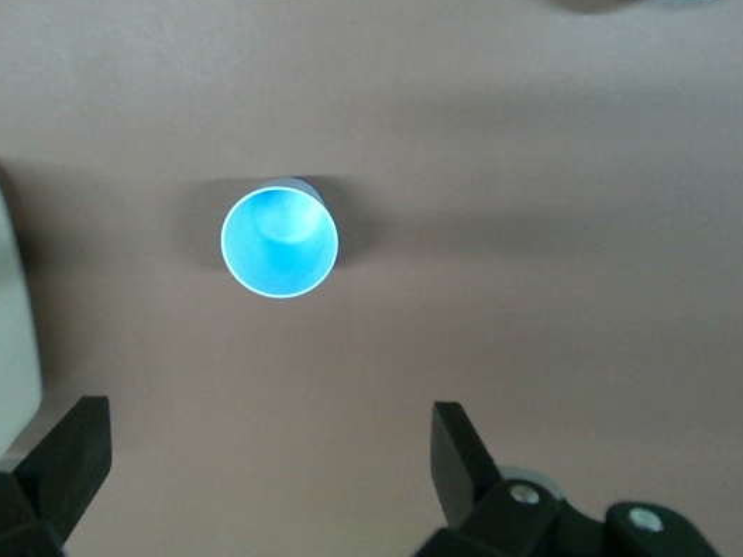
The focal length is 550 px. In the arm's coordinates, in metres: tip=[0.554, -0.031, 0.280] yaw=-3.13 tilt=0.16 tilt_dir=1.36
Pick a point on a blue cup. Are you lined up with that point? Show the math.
Blue cup: at (278, 236)
Where the gripper would land: (305, 217)
Gap right in the image ≈ -0.022 m
Gap up in the image ≈ -0.015 m
Image right, in the arm's axes = (cos(yaw), sin(yaw)) = (cos(-3.13), sin(-3.13)) = (-1.000, -0.012)
Image up, in the arm's axes = (-sin(yaw), cos(yaw)) = (0.012, -1.000)
Move = gap right × image right + gap up × image up = -0.022 × (-1.000, -0.012) + (-0.015) × (0.012, -1.000) = (0.022, 0.015) m
New position = tip + move = (0.554, -0.031) + (0.022, 0.015) = (0.576, -0.016) m
Length of the move = √(0.022² + 0.015²) = 0.027 m
Lined up (within 0.02 m)? 0.027 ≥ 0.02, so no
